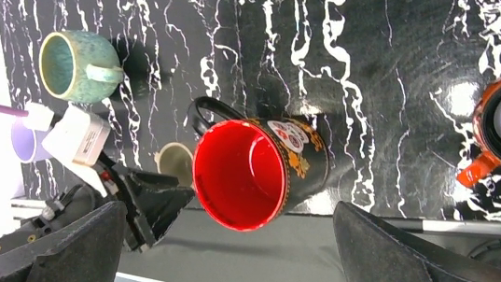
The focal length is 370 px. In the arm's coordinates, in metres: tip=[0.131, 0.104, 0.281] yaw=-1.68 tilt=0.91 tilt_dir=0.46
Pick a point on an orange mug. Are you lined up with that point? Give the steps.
Orange mug: at (500, 121)
Going straight down, the gripper lands at: (385, 150)
Error right in the image: about 0.092 m
Error up in the image: about 0.031 m
Image right, in the arm's axes = (cos(yaw), sin(yaw)) = (cos(-1.68), sin(-1.68)) = (-0.109, -0.994)
Image up, in the arm's axes = (-sin(yaw), cos(yaw)) = (0.994, -0.109)
Move = error right * image right + error up * image up = 0.092 * (-0.109, -0.994) + 0.031 * (0.994, -0.109) = (0.021, -0.095) m
Target = tip + move = (0.131, 0.104) + (0.021, -0.095) = (0.152, 0.009) m
Length of the move = sqrt(0.021^2 + (-0.095)^2) = 0.097 m
Lined up (within 0.02 m)? 0.097 >= 0.02, so no
